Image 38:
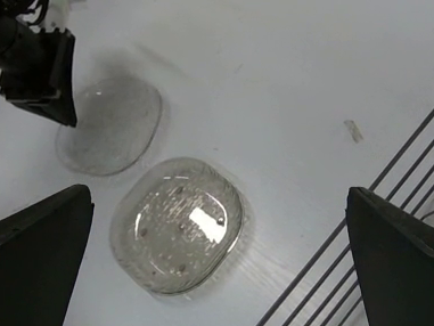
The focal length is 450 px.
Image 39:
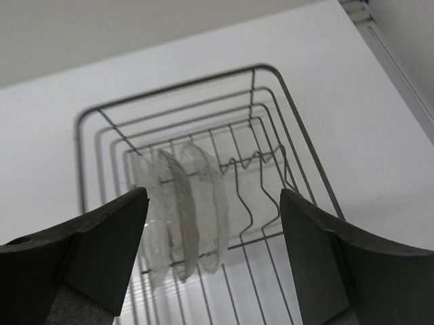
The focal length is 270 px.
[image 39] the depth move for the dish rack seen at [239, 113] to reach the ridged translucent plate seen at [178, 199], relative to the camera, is closer
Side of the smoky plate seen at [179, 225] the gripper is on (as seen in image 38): right
